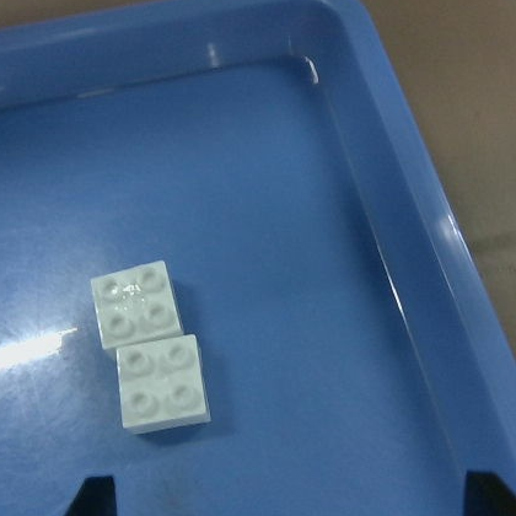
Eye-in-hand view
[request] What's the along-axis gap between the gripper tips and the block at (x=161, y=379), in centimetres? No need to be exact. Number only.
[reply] 6
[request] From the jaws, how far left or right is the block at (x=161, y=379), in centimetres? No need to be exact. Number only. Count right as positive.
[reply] -4
